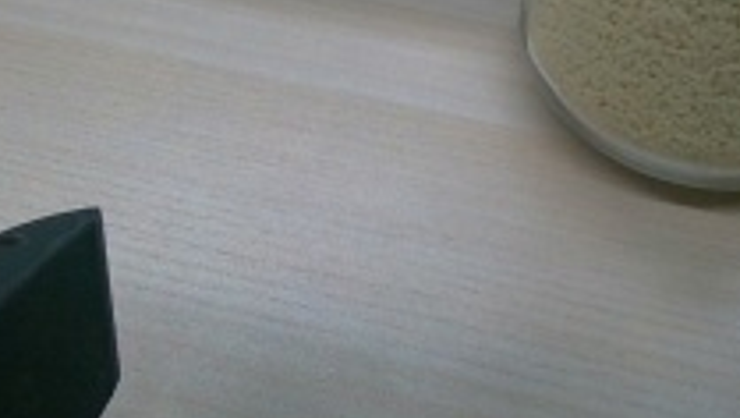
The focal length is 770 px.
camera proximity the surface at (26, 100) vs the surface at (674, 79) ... The surface at (674, 79).
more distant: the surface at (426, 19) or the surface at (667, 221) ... The surface at (426, 19).
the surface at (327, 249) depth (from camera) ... 126 millimetres.
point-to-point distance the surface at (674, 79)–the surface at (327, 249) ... 59 millimetres.
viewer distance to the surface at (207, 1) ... 162 millimetres.
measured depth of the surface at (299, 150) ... 138 millimetres.
